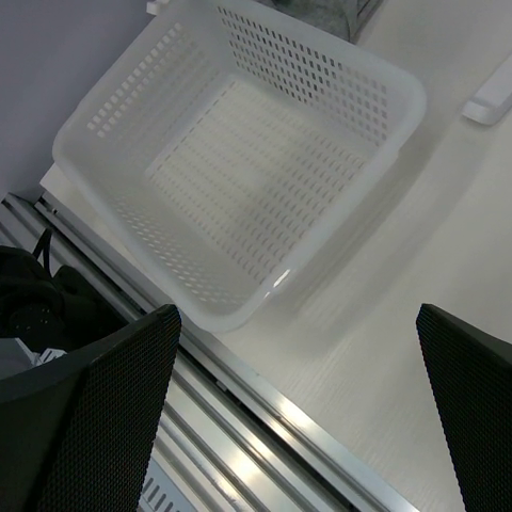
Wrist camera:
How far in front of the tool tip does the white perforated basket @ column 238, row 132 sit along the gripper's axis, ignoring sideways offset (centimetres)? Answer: About 37.0 centimeters along the axis.
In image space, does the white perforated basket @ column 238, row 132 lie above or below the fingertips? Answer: In the shot, the white perforated basket @ column 238, row 132 is above the fingertips.
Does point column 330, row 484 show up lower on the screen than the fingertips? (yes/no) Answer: Yes.
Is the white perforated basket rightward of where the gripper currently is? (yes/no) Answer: no
